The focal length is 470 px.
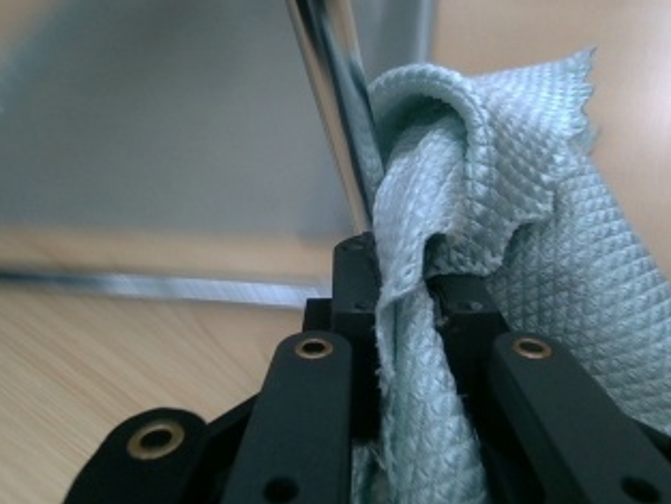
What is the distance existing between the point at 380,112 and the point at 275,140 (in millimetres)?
100

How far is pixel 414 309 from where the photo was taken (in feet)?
0.269

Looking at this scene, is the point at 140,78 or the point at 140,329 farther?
the point at 140,78

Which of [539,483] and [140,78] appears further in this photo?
[140,78]

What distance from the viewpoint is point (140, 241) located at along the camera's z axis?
0.184 m

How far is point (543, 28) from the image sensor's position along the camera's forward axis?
204 millimetres

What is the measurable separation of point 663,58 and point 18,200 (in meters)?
0.280

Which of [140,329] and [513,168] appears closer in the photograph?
[513,168]

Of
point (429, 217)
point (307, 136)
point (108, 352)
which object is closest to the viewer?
point (429, 217)

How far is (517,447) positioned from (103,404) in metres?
0.131

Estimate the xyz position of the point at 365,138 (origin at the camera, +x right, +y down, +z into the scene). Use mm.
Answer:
(6, -23, 96)

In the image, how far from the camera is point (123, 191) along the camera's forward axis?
0.201 metres

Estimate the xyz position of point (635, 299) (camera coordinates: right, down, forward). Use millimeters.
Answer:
(61, 10, 92)

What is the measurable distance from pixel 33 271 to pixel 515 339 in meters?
0.186

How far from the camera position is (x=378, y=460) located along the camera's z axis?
75mm

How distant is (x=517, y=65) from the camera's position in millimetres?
194

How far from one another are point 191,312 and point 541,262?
0.375 feet

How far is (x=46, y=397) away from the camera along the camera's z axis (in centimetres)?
15.4

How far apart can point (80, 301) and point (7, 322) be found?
28 millimetres

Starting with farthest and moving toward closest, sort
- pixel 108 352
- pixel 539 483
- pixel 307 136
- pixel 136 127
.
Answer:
pixel 136 127, pixel 307 136, pixel 108 352, pixel 539 483

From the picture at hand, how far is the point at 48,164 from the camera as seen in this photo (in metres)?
0.223

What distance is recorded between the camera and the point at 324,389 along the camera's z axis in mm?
63

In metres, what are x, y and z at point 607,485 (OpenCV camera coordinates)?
(0.028, 0.024, 0.046)
